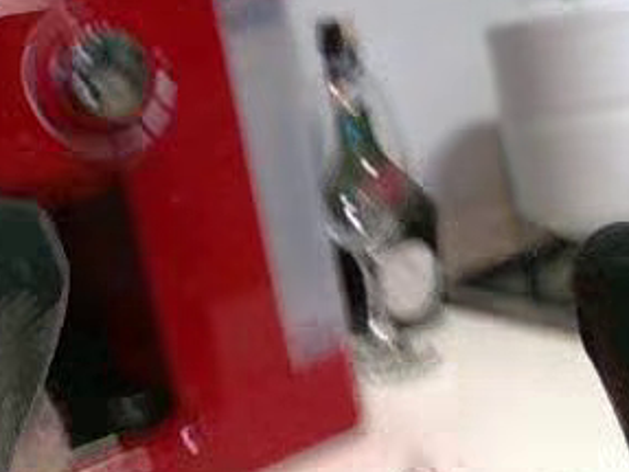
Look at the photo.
Question: distance camera the surface at (360, 150)
I need it in centimeters. Round it. Use a full sentence.
Answer: From the viewpoint of this photo, the surface at (360, 150) is 65 centimetres away.

Question: Can you tell how far the surface at (185, 97) is from the camera (centimeters)? Round it. Use a full sentence.
Answer: The range from the camera to the surface at (185, 97) is 45 centimetres.

Question: If I'm looking through this camera, how far away is the surface at (584, 139) (centimeters)? Round it. Use a full sentence.
Answer: The surface at (584, 139) is at a depth of 63 centimetres.

Question: From the camera's point of view, is the surface at (237, 95) more than 81 centimetres away? (Y/N)
Answer: N.

Question: depth of the surface at (367, 260)
I need it in centimeters. Round it. Use a full sentence.
Answer: By my estimate, the surface at (367, 260) is 61 centimetres from the camera.

